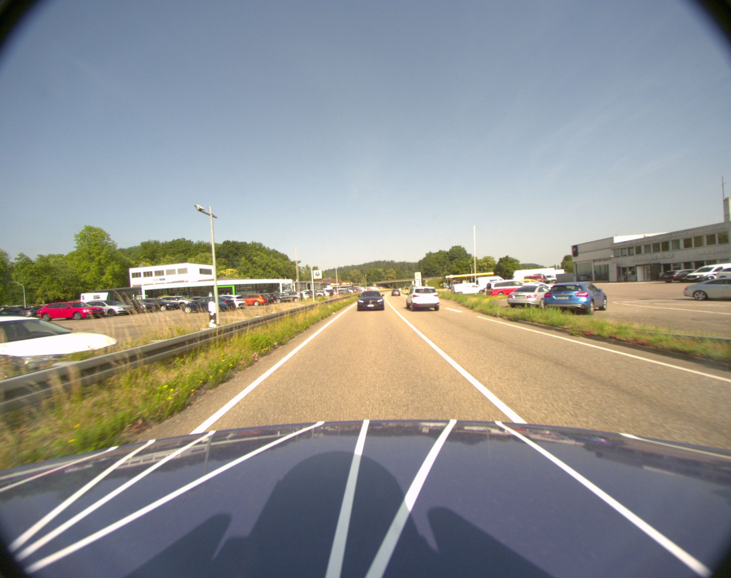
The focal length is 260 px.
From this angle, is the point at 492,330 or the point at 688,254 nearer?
the point at 492,330

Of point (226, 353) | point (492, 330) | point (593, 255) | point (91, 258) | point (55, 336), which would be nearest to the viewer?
point (226, 353)

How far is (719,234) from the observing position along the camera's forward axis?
33.7m

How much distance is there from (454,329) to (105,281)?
85505mm

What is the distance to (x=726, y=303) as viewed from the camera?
14.8 meters

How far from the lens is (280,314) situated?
10611mm

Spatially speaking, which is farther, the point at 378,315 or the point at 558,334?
the point at 378,315

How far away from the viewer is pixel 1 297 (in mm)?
55465

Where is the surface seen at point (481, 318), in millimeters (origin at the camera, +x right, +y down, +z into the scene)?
(5961, 1366, 13392)

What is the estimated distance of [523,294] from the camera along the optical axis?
612 inches

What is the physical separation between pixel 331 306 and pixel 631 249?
53.9 metres

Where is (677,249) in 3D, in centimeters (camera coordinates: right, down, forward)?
(4207, -580, 3476)

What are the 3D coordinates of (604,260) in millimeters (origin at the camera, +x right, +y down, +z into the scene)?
(47687, -6201, 51537)

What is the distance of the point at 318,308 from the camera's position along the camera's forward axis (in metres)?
13.9

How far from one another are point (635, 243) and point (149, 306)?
6663 cm

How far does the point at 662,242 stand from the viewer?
1422 inches

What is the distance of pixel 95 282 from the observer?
65179mm

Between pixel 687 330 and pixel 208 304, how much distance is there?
96.3 ft

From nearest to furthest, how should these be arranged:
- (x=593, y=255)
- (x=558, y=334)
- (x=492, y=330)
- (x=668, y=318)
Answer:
1. (x=558, y=334)
2. (x=492, y=330)
3. (x=668, y=318)
4. (x=593, y=255)

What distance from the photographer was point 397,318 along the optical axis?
14294 mm

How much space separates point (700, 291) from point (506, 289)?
14.2 metres

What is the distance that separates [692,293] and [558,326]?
16.3m

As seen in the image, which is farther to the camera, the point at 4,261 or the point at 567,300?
the point at 4,261
